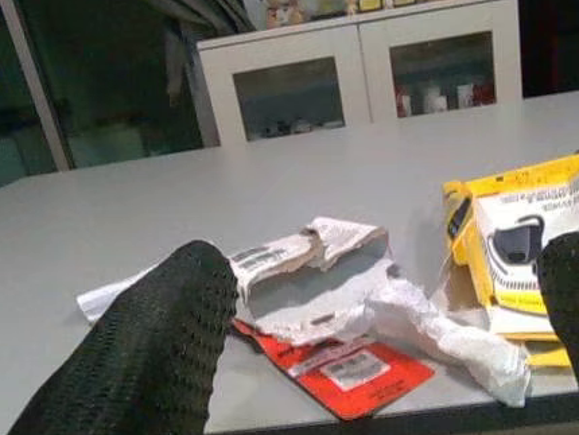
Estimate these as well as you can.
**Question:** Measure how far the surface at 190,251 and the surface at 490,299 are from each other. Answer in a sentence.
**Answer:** That's roughly 211 mm.

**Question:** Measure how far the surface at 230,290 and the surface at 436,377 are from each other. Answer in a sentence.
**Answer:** That's roughly 175 mm.

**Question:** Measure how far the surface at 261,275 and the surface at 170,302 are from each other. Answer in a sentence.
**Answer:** That's roughly 250 mm.

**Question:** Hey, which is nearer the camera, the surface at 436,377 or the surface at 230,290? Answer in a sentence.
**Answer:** The surface at 230,290 is closer to the camera.

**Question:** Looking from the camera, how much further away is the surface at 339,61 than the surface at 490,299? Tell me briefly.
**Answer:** Just about 1008 mm.

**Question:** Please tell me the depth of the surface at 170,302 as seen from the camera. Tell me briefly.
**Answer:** Estimated at 78 mm.

